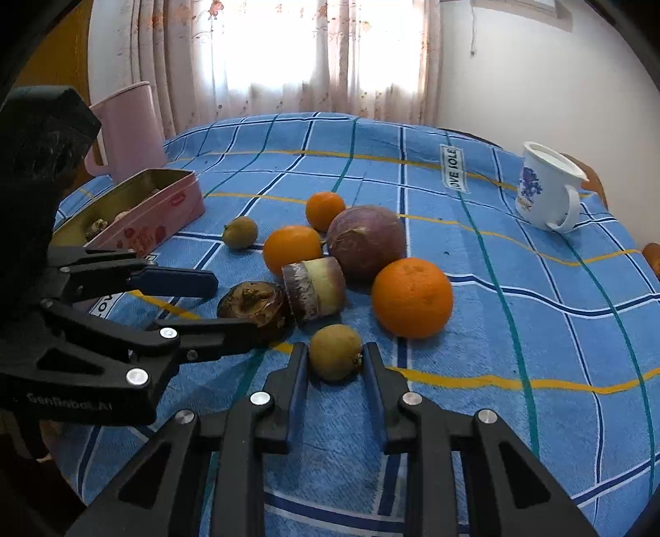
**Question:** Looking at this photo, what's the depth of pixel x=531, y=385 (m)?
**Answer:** The depth is 0.103m.

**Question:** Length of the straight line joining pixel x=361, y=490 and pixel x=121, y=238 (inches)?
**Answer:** Best guess: 9.9in.

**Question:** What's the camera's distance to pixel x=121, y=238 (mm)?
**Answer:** Roughly 163mm from the viewpoint.

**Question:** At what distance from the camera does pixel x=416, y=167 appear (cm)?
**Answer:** About 32.8cm.

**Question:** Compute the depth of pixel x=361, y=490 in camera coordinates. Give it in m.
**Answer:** Roughly 0.081m.

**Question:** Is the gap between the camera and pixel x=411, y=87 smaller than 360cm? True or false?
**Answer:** True

